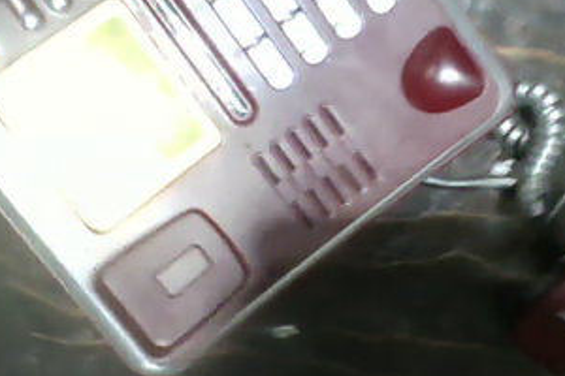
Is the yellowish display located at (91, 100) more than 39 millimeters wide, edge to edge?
yes

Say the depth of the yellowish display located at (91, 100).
35.0 centimeters

